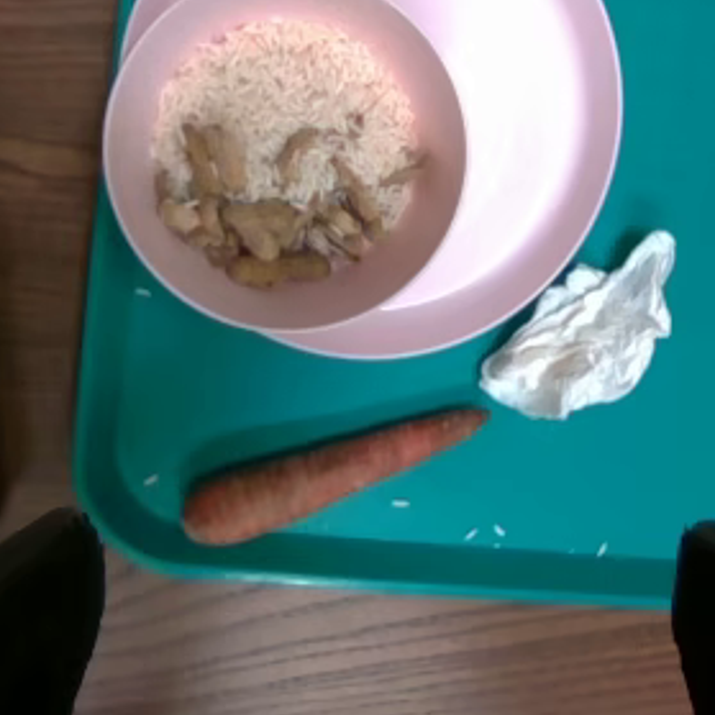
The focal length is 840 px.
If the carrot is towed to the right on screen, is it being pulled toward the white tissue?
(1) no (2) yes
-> (2) yes
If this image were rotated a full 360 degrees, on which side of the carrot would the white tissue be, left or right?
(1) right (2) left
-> (1) right
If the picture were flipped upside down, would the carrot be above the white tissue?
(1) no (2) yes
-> (2) yes
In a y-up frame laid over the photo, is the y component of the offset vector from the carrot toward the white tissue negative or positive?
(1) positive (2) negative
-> (1) positive
